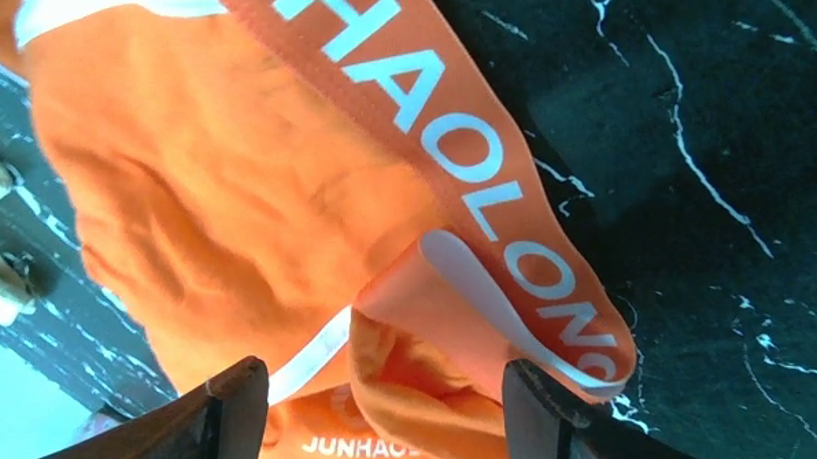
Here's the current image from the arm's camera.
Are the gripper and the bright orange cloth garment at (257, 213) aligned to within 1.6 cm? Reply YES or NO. NO
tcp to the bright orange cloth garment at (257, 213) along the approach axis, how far 4.0 cm
